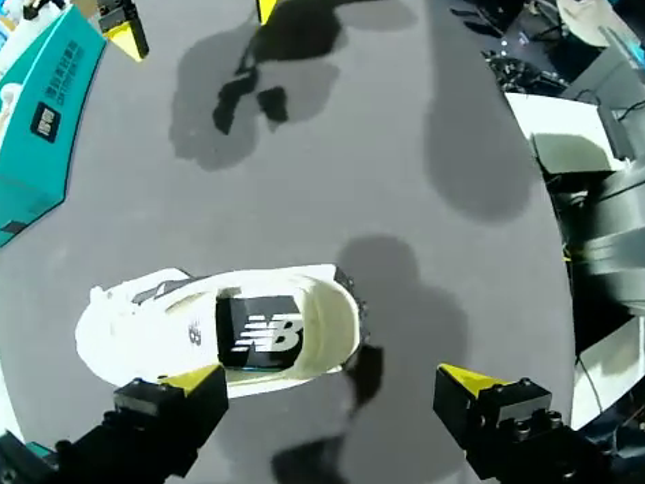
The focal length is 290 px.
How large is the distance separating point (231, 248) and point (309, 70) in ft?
0.720

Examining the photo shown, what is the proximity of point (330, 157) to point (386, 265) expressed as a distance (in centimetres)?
11.6

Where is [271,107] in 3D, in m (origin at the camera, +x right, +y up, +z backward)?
(-0.057, 0.147, -0.290)

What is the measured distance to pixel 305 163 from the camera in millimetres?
275

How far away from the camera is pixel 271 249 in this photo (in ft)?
0.859

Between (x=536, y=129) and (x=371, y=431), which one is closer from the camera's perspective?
(x=371, y=431)

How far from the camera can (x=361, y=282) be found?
0.826 ft

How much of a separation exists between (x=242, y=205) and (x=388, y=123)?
16.9 cm

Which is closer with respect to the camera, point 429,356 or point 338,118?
point 429,356

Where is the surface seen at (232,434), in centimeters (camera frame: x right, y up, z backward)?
(-9.3, -18.7, -23.2)

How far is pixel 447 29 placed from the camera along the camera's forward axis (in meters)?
0.303

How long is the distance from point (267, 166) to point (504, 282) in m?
0.262

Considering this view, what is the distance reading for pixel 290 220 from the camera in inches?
10.45

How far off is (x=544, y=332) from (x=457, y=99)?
0.279 meters

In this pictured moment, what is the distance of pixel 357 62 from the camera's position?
0.296 m

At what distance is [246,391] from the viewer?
157 mm

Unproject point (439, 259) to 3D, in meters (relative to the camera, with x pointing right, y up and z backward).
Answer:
(0.107, -0.015, -0.251)

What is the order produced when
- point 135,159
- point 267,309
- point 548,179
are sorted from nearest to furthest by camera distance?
point 267,309, point 135,159, point 548,179

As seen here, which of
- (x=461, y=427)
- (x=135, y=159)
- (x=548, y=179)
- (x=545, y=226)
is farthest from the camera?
(x=548, y=179)

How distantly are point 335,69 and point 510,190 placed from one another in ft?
0.781

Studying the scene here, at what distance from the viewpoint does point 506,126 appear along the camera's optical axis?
0.889ft

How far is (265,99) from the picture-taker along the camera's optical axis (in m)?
0.293

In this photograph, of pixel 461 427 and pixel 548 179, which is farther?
pixel 548 179
